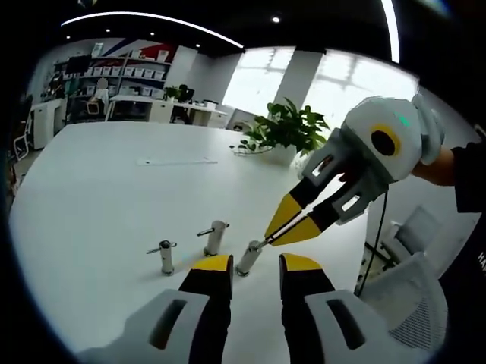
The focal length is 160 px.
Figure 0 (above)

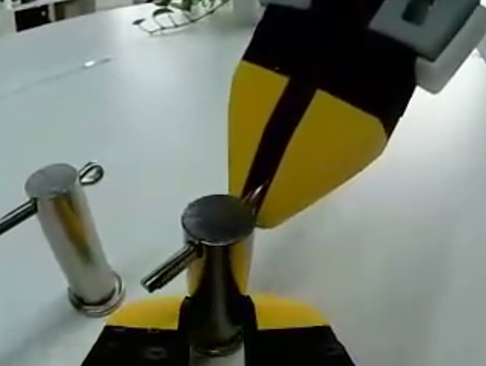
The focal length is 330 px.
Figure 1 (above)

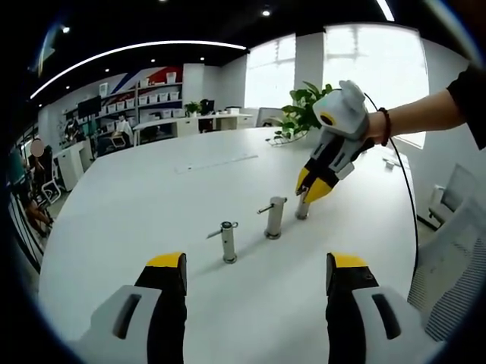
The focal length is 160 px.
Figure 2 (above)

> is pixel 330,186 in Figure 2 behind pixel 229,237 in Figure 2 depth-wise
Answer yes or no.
Yes
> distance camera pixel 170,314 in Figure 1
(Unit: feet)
0.3
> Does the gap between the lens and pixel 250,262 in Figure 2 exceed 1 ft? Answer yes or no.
No
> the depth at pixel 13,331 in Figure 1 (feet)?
0.4
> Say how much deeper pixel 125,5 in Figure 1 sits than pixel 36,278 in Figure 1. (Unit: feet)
8.8
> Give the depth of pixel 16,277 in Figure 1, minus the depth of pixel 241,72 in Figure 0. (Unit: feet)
-11.2
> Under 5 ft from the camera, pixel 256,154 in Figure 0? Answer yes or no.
Yes
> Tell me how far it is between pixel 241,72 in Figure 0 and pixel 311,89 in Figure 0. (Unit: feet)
7.4
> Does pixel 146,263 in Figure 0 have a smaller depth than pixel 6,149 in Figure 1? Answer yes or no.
Yes
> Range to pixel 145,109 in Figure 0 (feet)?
9.4
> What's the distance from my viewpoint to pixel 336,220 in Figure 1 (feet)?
0.6
